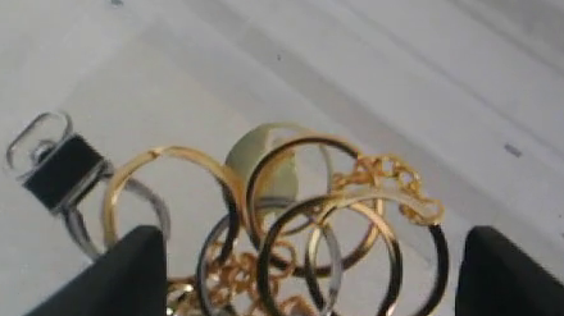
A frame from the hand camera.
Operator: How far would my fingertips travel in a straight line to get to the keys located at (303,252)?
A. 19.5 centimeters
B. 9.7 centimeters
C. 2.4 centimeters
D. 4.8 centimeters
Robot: D
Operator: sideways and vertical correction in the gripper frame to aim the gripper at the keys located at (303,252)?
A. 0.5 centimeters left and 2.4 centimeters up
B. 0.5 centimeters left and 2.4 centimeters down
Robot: B
